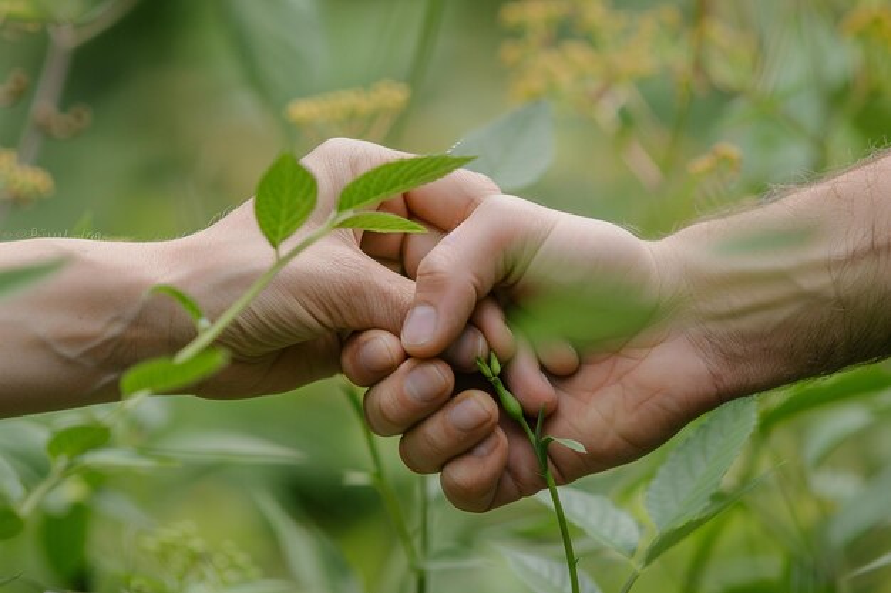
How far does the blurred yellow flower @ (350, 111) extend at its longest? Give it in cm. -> 6.0 cm
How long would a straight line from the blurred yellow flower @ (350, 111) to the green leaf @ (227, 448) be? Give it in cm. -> 29.6 cm
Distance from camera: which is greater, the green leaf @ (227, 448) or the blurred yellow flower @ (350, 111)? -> the blurred yellow flower
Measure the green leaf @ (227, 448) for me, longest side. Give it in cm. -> 5.9 cm
